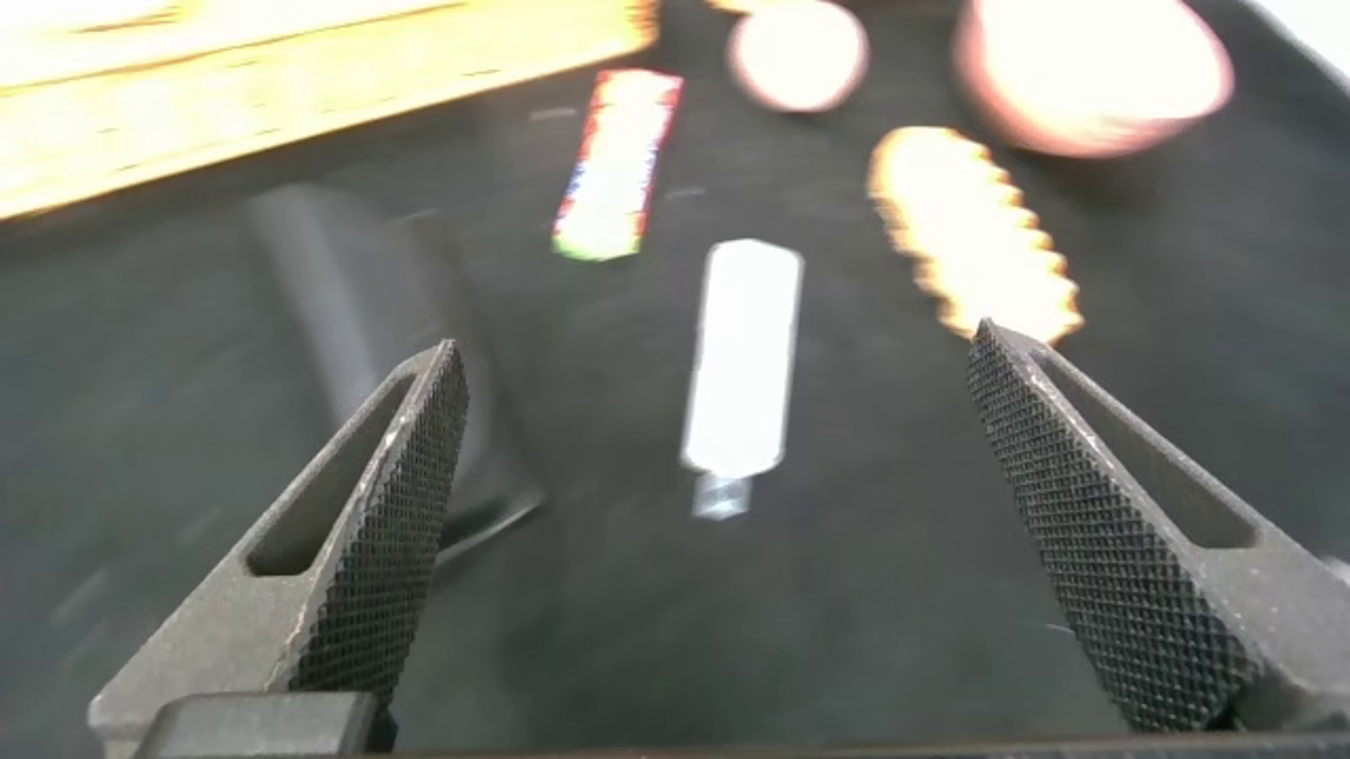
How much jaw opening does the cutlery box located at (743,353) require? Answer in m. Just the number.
0.051

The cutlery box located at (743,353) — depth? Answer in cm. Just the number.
33.4

